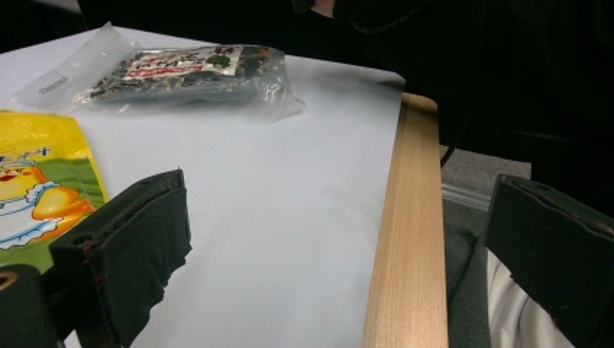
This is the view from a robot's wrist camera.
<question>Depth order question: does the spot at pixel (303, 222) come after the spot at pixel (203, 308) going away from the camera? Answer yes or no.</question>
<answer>Yes</answer>
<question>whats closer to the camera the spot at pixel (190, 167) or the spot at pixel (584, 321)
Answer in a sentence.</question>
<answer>The nearer one is the spot at pixel (584, 321).</answer>
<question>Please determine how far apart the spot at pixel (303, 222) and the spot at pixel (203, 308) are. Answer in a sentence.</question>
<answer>It comes to 8.0 centimeters.</answer>
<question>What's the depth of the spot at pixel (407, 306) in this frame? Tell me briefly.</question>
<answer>Roughly 18.8 centimeters from the viewpoint.</answer>
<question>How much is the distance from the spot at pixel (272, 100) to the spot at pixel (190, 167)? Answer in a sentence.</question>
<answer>It comes to 13.5 centimeters.</answer>
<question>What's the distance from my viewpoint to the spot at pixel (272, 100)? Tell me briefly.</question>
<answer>About 34.4 centimeters from the camera.</answer>
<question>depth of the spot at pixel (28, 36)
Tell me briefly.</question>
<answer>180.4 centimeters or so.</answer>
